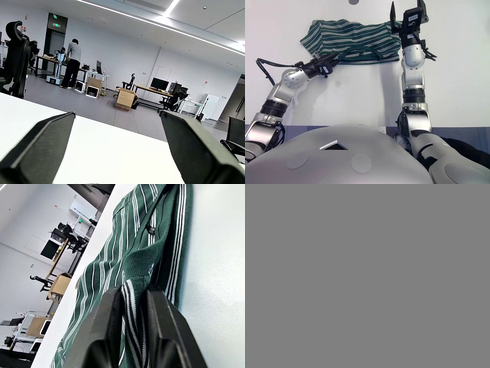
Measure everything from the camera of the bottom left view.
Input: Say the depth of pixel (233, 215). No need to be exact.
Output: Roughly 105 mm.
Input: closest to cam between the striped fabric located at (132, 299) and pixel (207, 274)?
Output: The striped fabric located at (132, 299).
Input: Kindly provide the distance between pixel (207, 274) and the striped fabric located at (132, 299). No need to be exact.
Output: Roughly 76 mm.
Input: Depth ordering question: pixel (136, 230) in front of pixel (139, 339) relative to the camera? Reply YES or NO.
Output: NO.
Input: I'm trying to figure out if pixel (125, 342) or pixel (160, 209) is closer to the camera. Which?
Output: Pixel (125, 342).
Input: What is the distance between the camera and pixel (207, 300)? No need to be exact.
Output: Roughly 96 mm.
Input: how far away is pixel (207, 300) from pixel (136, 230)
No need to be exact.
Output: Roughly 166 mm.
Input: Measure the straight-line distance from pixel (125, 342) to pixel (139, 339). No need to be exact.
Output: Roughly 10 mm.
